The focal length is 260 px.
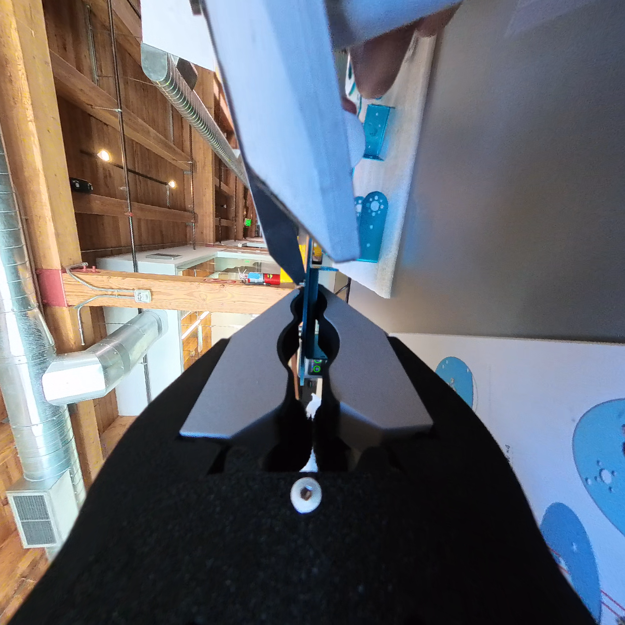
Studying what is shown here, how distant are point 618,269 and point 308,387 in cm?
53.2

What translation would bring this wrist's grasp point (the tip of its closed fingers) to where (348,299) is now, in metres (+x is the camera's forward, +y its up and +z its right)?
(0.233, 0.005, 0.053)

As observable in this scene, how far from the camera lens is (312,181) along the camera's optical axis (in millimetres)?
45

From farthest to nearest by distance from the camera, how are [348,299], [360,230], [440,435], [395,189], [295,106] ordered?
1. [348,299]
2. [360,230]
3. [395,189]
4. [440,435]
5. [295,106]

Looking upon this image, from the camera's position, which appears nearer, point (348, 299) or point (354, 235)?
point (354, 235)

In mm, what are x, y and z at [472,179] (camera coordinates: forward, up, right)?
(141, 72, 86)

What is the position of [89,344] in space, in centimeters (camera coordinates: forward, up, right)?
(267.5, -32.4, -227.7)

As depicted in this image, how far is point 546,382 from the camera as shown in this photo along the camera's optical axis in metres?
0.10

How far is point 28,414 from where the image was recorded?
7.069 ft

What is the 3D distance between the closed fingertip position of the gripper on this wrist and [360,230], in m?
0.13

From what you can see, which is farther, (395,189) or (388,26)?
(395,189)

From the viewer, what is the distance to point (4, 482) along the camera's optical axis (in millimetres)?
2575

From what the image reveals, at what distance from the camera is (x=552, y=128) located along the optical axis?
0.327 ft

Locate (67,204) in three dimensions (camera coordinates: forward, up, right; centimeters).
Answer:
(232.4, 95.9, -217.1)

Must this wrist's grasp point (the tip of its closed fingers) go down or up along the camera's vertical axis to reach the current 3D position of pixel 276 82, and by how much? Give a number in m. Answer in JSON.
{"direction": "up", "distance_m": 0.022}

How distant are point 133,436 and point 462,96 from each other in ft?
0.73

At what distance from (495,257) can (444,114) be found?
0.378ft

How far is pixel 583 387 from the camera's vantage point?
3.32 inches

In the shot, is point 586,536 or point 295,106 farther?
point 586,536

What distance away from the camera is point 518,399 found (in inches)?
4.20

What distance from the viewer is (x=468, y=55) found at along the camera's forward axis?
0.15m

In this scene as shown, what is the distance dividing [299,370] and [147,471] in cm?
9.1

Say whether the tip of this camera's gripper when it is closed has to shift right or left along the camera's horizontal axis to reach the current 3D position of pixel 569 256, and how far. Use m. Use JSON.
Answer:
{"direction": "right", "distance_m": 0.089}

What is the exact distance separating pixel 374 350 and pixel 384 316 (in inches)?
6.59

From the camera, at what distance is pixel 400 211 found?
0.22 m

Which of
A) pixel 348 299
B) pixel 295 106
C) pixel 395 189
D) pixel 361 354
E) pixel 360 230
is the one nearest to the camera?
pixel 295 106
